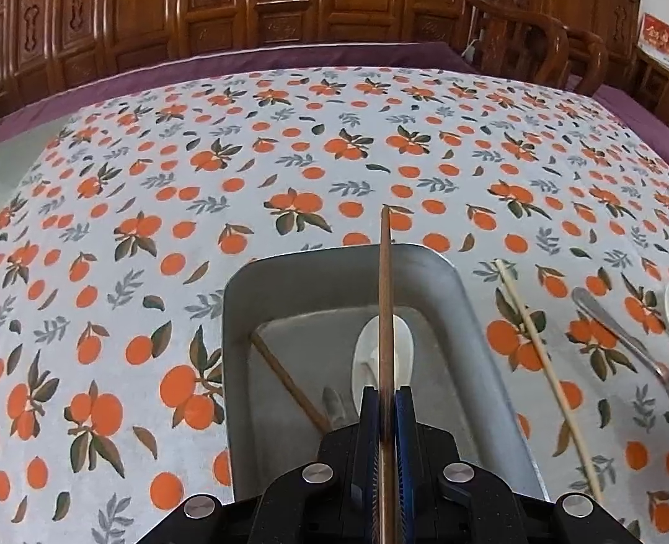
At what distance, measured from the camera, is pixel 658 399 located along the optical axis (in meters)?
0.191

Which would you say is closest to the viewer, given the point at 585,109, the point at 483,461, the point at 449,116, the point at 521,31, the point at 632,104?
the point at 483,461

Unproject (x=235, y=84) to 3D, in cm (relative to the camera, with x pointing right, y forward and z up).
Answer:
(-15.6, 51.4, 28.1)

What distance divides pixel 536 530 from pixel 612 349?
0.762 ft

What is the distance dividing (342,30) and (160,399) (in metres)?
1.191

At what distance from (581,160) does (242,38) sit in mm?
1051

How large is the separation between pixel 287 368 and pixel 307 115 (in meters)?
0.326

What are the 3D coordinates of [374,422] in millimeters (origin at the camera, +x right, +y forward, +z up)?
(10, 99, -41)

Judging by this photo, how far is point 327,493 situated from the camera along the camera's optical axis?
74mm

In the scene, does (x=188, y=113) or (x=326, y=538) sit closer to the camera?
(x=326, y=538)

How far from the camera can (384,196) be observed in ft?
1.070

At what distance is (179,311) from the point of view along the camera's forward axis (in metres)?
0.244

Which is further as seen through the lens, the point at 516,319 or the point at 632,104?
the point at 632,104

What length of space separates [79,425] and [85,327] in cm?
7.5

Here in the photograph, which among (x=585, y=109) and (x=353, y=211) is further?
(x=585, y=109)

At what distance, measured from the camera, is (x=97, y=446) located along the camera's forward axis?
17.9cm

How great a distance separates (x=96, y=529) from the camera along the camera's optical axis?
146mm

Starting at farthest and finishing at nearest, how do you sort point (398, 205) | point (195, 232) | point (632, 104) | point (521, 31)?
point (632, 104) > point (521, 31) > point (398, 205) > point (195, 232)

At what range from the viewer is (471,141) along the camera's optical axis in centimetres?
40.6

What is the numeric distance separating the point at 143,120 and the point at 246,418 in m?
0.446

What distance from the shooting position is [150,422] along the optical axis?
7.58 inches

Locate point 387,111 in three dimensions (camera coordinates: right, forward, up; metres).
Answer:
(0.061, 0.448, 0.203)

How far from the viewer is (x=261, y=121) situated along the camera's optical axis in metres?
0.424
